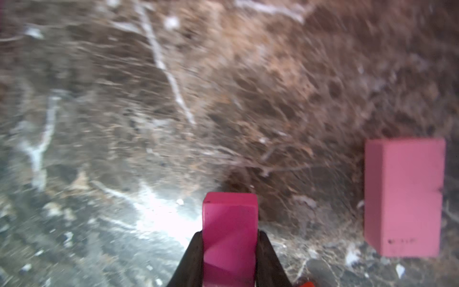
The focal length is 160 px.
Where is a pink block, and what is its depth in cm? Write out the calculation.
Position in the image: (403, 195)
Endpoints: (401, 257), (405, 138)
Span in pixels = √((405 − 401)² + (257 − 138)²) = 119 px
Real span ≈ 6.2 cm
Distance from the camera = focal length × real span / span in pixels = 160 × 6.2 / 119 = 8.3 cm
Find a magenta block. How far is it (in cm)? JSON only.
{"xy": [229, 215], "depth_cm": 8.4}
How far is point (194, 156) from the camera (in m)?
0.111
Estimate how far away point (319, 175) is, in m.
0.103
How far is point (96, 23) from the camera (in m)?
0.107
